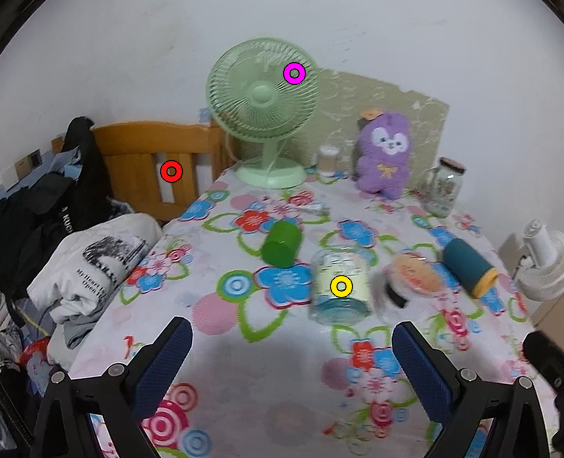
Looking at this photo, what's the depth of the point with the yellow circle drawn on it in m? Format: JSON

{"answer_m": 0.240}

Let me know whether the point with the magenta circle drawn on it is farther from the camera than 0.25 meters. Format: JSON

{"answer": true}

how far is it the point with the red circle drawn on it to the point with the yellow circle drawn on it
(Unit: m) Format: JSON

{"answer_m": 0.694}

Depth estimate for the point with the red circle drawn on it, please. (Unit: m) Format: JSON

{"answer_m": 0.725}

